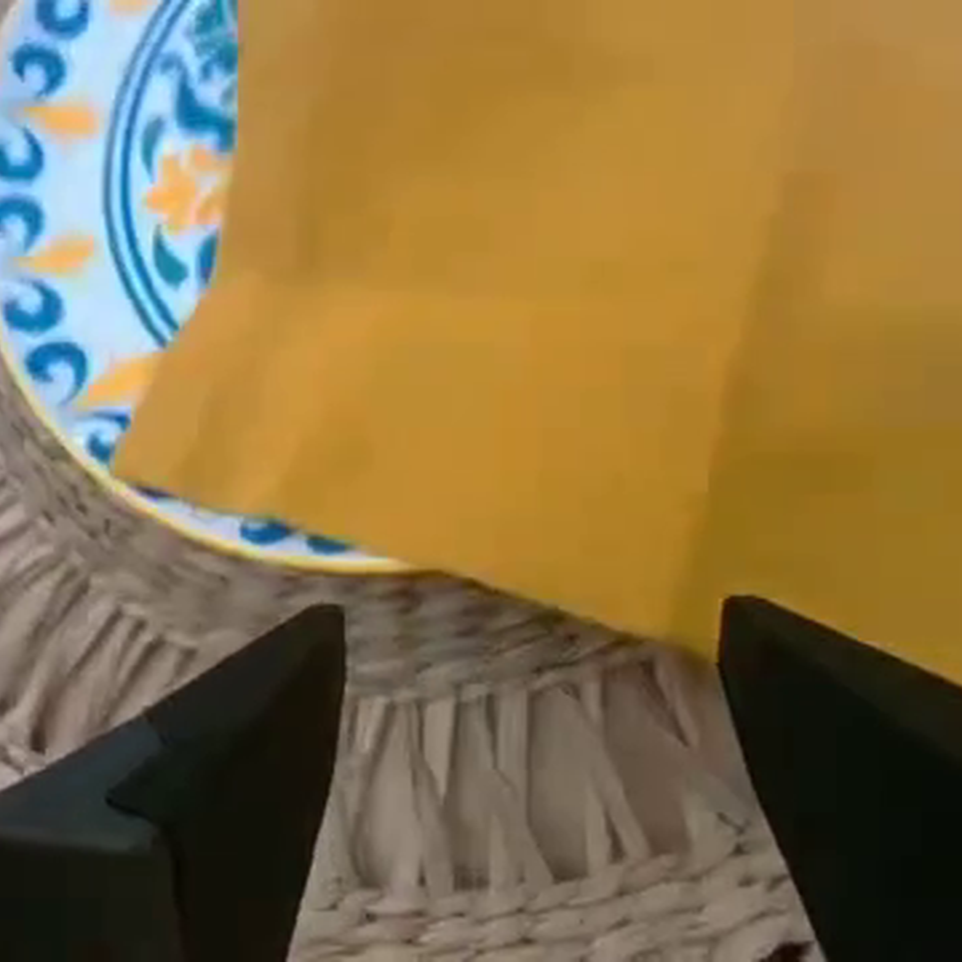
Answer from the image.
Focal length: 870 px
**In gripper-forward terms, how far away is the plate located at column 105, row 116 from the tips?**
The fingertips would come level with the plate located at column 105, row 116 after a forward move of 0.124 m.

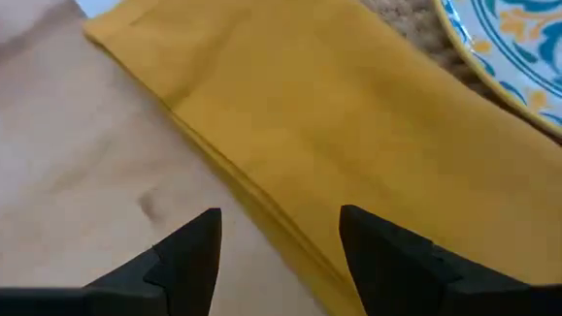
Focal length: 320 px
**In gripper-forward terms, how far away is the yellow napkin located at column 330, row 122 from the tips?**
The fingertips would come level with the yellow napkin located at column 330, row 122 after a forward move of 0.045 m.

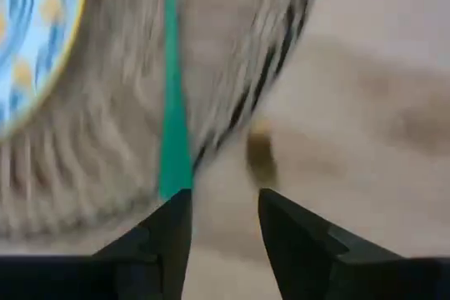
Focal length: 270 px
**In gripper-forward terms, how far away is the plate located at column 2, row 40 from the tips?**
The fingertips would come level with the plate located at column 2, row 40 after a forward move of 0.053 m.

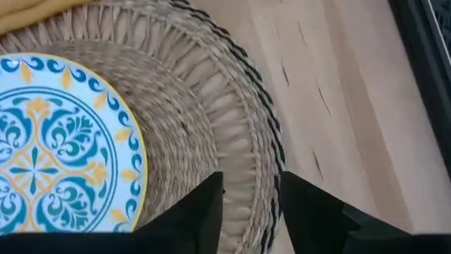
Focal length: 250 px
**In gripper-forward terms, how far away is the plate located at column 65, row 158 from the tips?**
The fingertips would come level with the plate located at column 65, row 158 after a forward move of 0.101 m.

